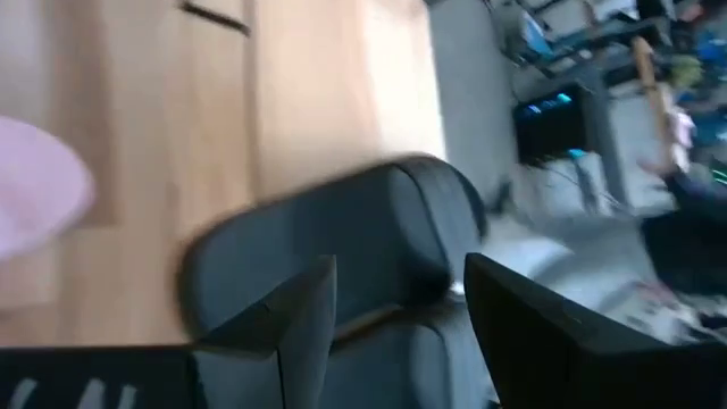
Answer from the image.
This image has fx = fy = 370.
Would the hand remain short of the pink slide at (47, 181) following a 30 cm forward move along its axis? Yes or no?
No.

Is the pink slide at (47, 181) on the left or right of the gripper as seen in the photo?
Left.

